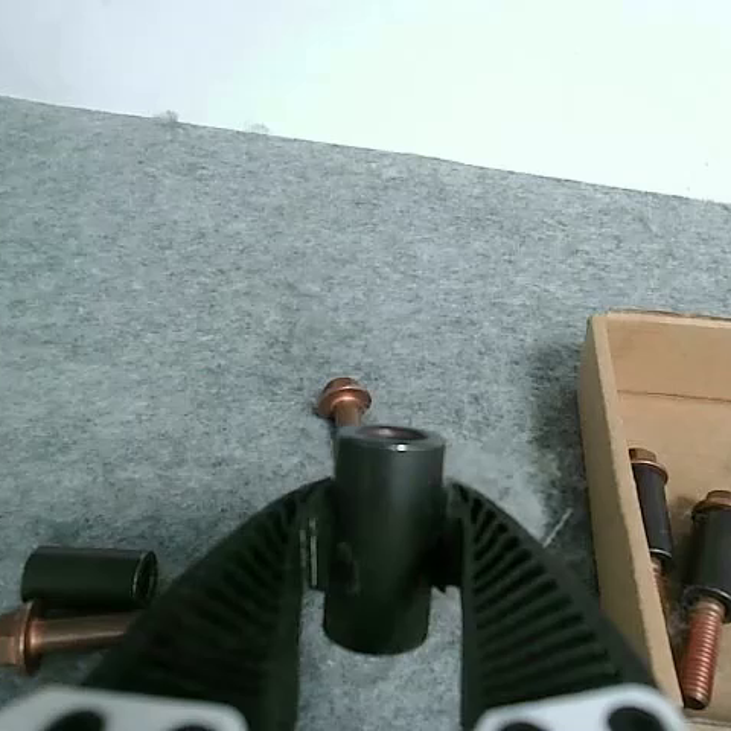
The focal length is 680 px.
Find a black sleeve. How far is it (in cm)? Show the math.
Location: (387, 474)
Opposite edges: (364, 653), (384, 425)
Apparent size = sqrt((384 - 364)**2 + (653 - 425)**2) = 229 px
True size ~ 4.0 cm
Depth = focal length * true size / apparent size = 680 * 4.0 / 229 = 11.9 cm
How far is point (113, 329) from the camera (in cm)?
29.6
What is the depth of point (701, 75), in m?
0.383
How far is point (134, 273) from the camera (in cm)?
32.7
